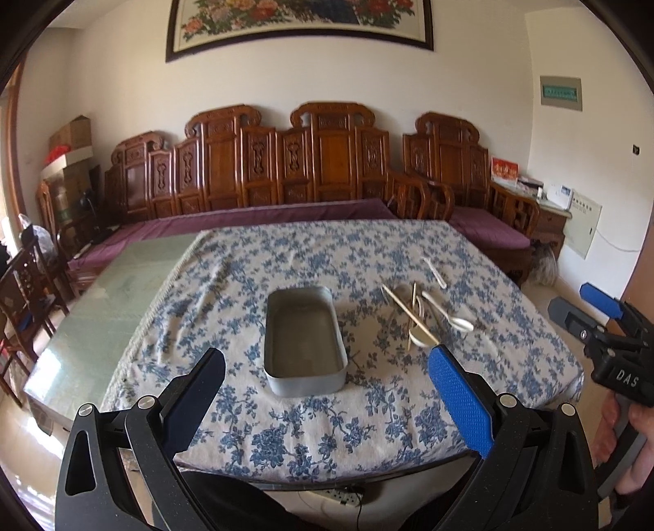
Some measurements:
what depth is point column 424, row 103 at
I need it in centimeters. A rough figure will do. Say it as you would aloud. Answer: one hundred thirty centimetres
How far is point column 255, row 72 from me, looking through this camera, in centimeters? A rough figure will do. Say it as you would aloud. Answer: one hundred fourteen centimetres
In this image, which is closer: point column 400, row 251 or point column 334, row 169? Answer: point column 400, row 251
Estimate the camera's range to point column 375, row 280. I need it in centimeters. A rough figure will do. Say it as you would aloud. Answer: sixty-one centimetres
